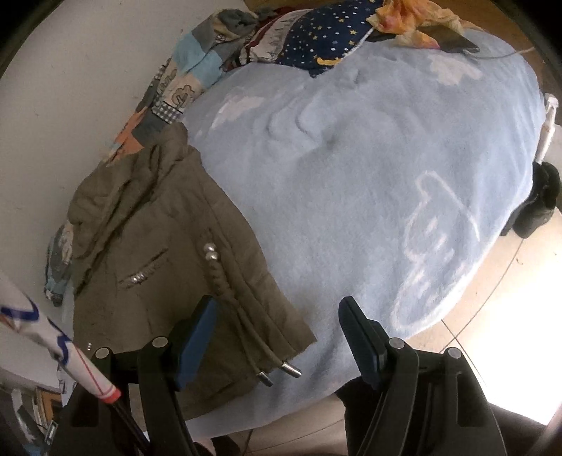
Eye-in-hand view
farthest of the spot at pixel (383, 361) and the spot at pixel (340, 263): the spot at pixel (340, 263)
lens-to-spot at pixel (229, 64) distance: 613 millimetres
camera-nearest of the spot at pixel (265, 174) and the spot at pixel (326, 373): the spot at pixel (326, 373)
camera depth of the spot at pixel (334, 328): 152 millimetres
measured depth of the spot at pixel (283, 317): 134 millimetres
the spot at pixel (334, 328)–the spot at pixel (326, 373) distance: 41 millimetres
